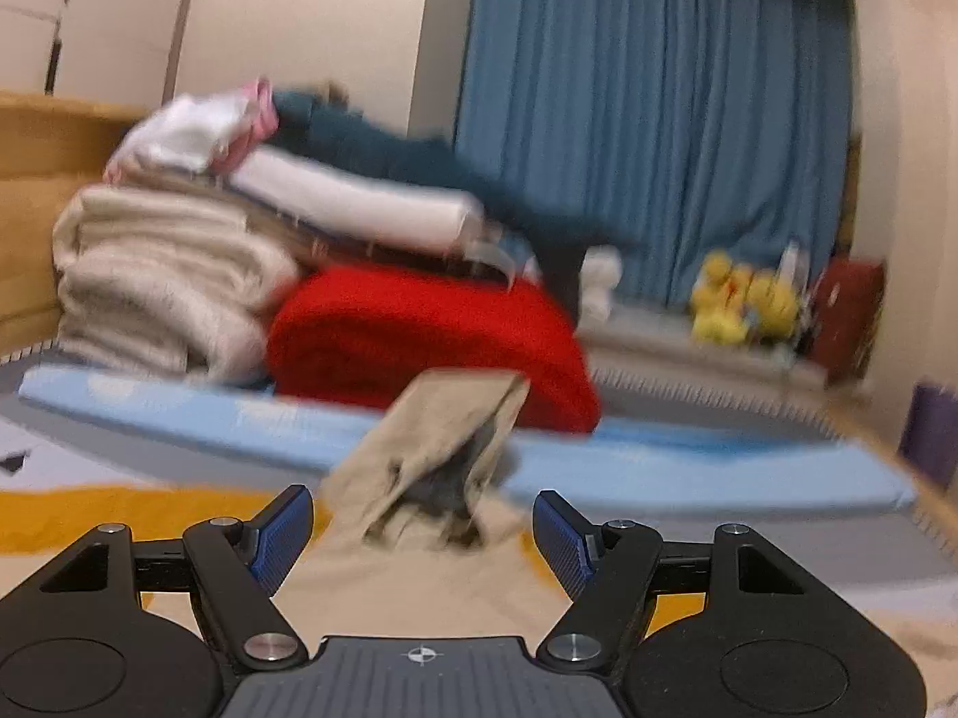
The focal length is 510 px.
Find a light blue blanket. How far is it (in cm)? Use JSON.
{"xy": [636, 469], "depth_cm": 78.2}
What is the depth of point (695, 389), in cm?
125.1
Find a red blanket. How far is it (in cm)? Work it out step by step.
Position in the image: (353, 336)
Endpoints: (273, 322), (584, 361)
Size in the image = sqrt((584 - 273)**2 + (361 - 322)**2) = 313 px
Real size ~ 53.6 cm
Depth = focal length * real size / size in the image = 510 * 53.6 / 313 = 87.3 cm
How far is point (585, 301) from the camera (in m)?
1.31
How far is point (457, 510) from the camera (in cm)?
60.1
